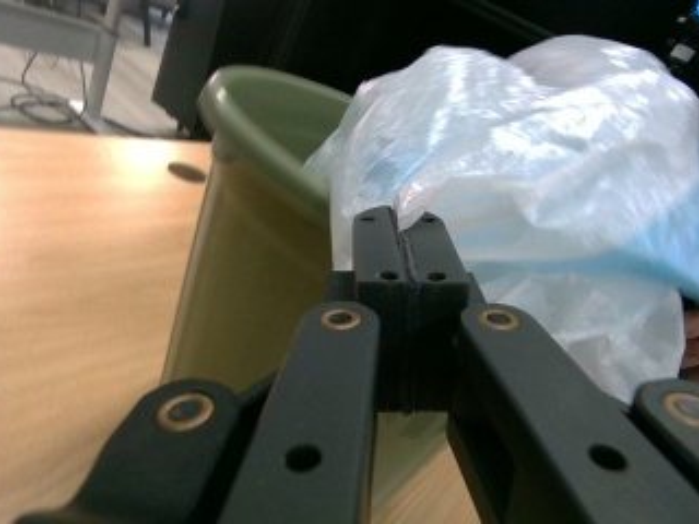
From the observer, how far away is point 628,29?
3.577 ft

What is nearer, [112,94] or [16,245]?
[16,245]

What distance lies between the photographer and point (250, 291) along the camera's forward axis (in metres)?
0.18

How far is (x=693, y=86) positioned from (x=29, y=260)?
1.28 meters

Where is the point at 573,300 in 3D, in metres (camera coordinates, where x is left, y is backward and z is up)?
(-0.068, -0.141, -0.012)

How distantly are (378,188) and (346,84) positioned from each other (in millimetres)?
1611

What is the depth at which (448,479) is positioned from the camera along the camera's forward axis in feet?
1.13

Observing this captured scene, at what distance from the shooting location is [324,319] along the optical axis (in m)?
0.08

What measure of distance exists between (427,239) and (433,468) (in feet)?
0.96

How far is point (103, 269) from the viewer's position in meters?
0.38

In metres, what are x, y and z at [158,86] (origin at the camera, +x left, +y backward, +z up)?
(0.866, -2.173, 0.799)

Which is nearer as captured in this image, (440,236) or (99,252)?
(440,236)

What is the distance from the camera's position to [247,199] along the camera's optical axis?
0.17 metres

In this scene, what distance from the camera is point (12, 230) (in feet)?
1.20

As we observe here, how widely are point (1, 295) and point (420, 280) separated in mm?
328

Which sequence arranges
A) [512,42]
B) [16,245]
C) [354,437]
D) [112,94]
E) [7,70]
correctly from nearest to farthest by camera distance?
[354,437], [16,245], [512,42], [7,70], [112,94]

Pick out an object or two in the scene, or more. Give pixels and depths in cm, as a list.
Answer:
- bag (536, 186): 13.6 cm
- bin (252, 252): 17.4 cm

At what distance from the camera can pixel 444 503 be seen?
1.070ft
